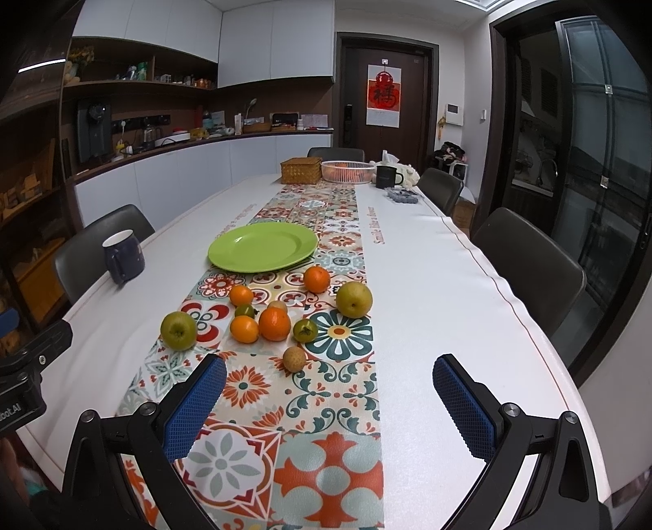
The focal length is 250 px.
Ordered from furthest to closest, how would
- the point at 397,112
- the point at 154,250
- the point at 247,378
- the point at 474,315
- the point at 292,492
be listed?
the point at 397,112, the point at 154,250, the point at 474,315, the point at 247,378, the point at 292,492

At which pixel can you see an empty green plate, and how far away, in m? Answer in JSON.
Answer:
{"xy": [263, 246], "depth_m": 0.499}

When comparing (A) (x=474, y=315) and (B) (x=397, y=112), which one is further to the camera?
(B) (x=397, y=112)

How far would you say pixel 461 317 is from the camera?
335 millimetres

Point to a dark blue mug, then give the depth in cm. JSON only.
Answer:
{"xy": [123, 256], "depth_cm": 36.5}

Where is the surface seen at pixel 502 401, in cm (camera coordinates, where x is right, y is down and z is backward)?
(19.7, 13.7, -21.2)

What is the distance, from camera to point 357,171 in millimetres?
1017

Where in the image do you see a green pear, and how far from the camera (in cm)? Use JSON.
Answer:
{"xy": [178, 330], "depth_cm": 25.2}

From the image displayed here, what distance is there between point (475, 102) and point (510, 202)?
0.935m

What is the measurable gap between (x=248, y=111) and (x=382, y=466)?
2.603m

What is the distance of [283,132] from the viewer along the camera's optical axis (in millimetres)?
1825

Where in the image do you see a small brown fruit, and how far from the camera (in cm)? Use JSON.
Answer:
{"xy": [294, 359], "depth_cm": 24.9}

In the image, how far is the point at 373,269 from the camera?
44.1cm

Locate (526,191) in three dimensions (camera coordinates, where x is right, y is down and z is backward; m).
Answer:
(1.654, -0.755, -1.531)

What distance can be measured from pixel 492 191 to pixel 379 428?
80.97 inches

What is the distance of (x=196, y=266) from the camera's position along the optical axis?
17.40 inches

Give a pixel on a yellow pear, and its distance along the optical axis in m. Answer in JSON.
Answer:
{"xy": [353, 299], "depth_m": 0.309}

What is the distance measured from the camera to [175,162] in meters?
1.195

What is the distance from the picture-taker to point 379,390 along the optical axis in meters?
0.240

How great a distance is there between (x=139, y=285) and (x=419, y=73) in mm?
2770

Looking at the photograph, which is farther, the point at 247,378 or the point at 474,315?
the point at 474,315

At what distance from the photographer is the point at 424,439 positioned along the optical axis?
0.190 m
